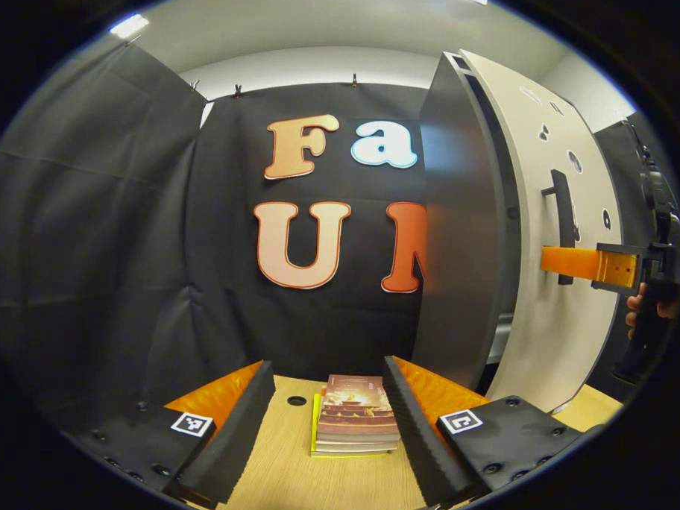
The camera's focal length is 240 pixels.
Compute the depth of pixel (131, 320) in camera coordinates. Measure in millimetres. about 489 mm
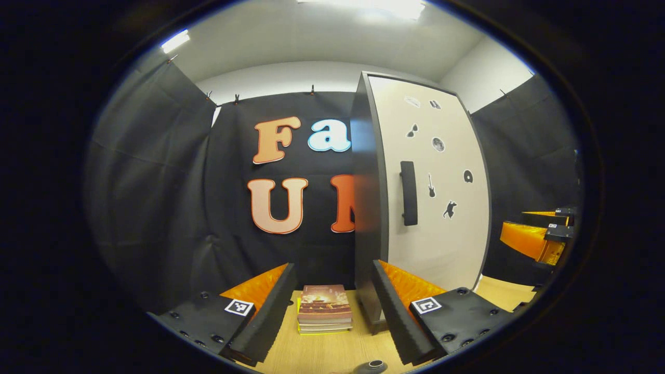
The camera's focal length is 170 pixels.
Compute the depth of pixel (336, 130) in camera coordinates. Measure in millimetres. about 871 mm
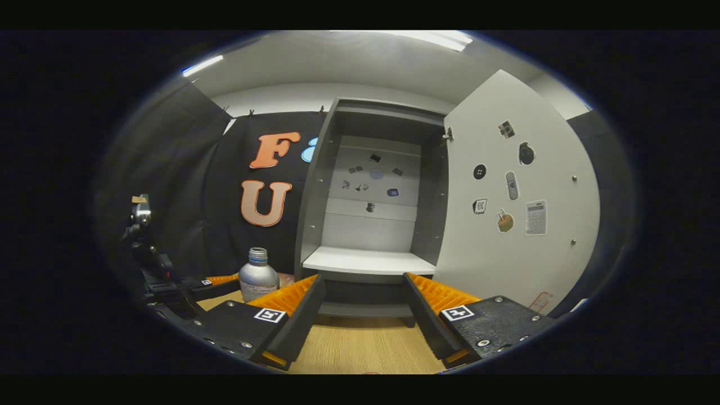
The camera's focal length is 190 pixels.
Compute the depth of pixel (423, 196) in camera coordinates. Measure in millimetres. about 712 mm
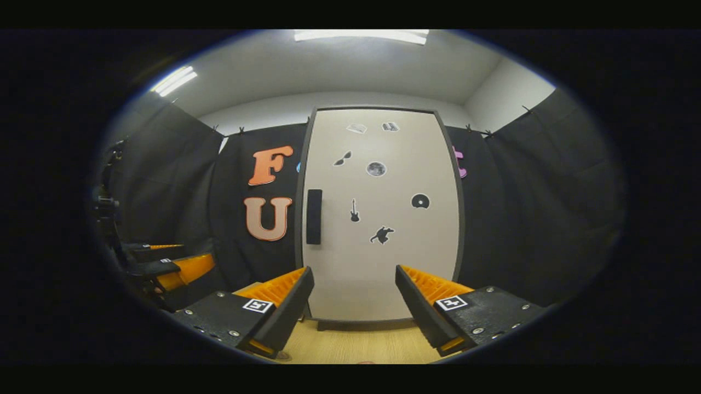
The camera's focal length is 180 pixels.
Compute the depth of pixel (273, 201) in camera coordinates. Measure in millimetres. about 1014 mm
